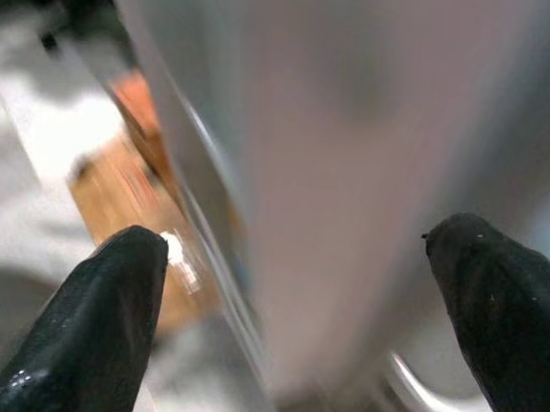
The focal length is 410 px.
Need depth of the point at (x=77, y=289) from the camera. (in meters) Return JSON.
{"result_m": 0.07}
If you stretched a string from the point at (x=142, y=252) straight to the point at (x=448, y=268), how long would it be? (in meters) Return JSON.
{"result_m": 0.07}
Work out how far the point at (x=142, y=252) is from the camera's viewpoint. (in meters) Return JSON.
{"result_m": 0.08}
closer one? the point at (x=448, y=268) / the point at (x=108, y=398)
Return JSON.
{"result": "point at (x=108, y=398)"}
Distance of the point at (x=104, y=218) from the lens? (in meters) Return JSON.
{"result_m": 0.95}
